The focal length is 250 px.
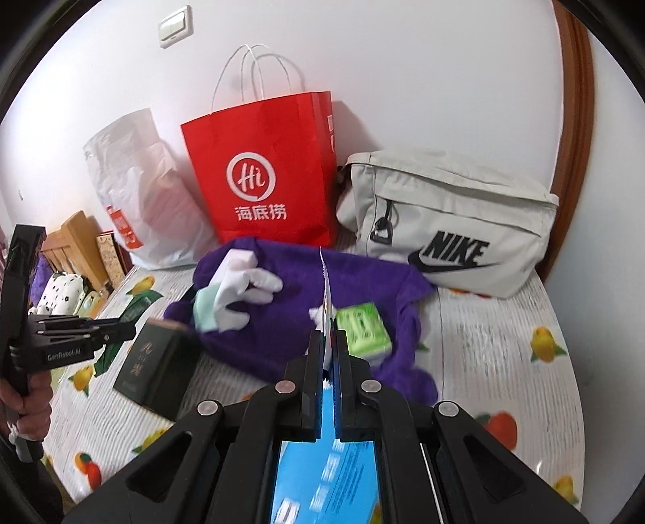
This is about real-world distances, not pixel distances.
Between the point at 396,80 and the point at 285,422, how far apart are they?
469 mm

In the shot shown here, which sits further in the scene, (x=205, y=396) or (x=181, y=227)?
(x=181, y=227)

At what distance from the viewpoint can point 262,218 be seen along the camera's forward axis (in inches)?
16.06

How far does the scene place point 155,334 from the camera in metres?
0.26

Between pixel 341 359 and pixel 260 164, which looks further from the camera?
pixel 260 164

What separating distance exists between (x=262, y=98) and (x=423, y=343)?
487 mm

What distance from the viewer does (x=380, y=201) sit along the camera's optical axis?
1.097 ft

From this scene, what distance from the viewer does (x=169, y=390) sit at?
9.06 inches

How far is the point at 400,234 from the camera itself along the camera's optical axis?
13.09 inches

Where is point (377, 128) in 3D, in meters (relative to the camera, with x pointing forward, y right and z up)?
(0.383, 0.088, 0.260)

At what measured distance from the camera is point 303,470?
0.500 ft

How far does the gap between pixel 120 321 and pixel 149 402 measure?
0.10 m

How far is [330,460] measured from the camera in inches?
6.17

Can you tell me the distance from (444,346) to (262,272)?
0.861 feet

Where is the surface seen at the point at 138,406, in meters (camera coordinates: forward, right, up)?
(0.237, -0.268, -0.188)

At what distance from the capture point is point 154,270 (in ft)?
1.51

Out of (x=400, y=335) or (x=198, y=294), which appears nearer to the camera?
(x=400, y=335)

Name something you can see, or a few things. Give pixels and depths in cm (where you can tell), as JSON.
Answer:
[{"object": "purple cloth", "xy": [283, 323], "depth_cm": 33.4}, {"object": "green tissue pack", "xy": [363, 329], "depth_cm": 28.5}, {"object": "beige Nike pouch", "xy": [448, 226], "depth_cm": 30.1}, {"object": "dark green box", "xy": [155, 367], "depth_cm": 22.3}, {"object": "white sock", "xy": [246, 290], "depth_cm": 33.2}, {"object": "thin fruit-print sachet", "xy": [326, 290]}]
